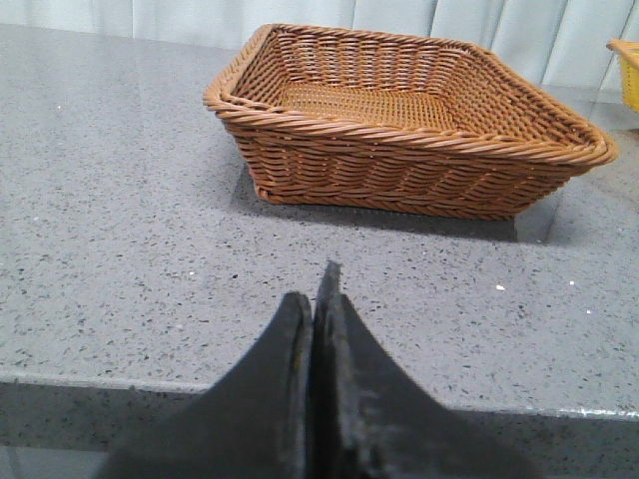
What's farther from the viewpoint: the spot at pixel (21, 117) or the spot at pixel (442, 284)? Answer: the spot at pixel (21, 117)
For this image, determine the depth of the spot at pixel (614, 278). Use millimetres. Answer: 278 millimeters
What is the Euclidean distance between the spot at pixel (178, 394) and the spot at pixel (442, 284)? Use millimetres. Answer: 141 millimeters
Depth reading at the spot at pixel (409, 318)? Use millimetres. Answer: 228 millimeters
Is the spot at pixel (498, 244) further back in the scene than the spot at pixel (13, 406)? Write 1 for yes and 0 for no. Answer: 1
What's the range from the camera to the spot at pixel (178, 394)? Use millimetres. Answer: 180 millimeters
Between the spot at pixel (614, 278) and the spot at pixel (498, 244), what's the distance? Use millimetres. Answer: 63 millimeters
